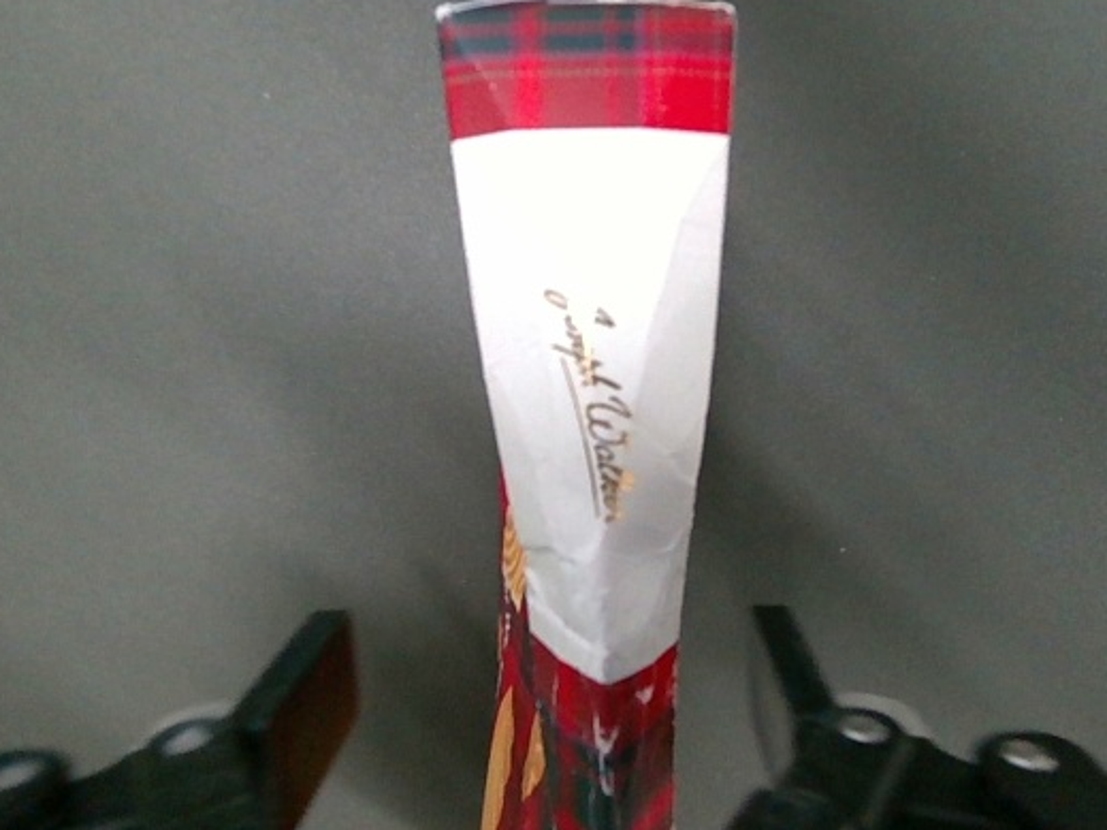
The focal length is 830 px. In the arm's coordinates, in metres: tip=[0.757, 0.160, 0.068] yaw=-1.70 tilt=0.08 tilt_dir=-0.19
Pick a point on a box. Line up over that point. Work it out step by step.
Box: at (589, 331)
Spot straight below the gripper: (543, 628)
Error right in the image ≈ 0.010 m
Error up in the image ≈ 0.061 m
Image right, in the arm's axes = (cos(yaw), sin(yaw)) = (cos(-1.70), sin(-1.70)) = (-0.129, -0.992)
Image up, in the arm's axes = (-sin(yaw), cos(yaw)) = (0.992, -0.129)
Move = error right × image right + error up × image up = 0.010 × (-0.129, -0.992) + 0.061 × (0.992, -0.129) = (0.059, -0.018) m
New position = tip + move = (0.757, 0.160) + (0.059, -0.018) = (0.816, 0.142) m
Length of the move = √(0.059² + (-0.018)²) = 0.062 m
Lined up to begin with (within 0.02 m)? 0.062 ≥ 0.02, so no
